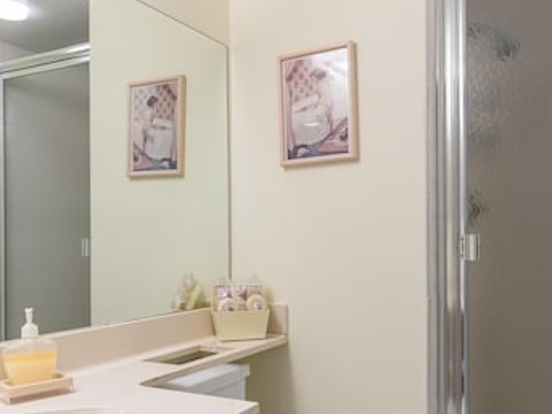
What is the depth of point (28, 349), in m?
1.180
